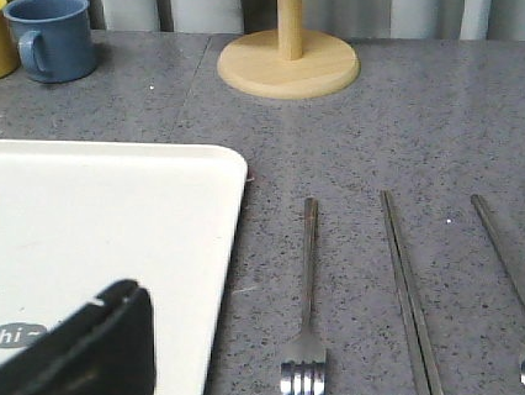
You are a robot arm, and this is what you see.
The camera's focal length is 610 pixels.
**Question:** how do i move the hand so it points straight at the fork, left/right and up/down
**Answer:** Left 23 mm; down 153 mm.

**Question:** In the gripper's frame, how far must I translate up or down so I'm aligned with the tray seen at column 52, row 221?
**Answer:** Down 124 mm.

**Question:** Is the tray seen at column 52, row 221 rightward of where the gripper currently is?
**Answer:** No.

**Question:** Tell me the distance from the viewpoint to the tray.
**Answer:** 427 mm.

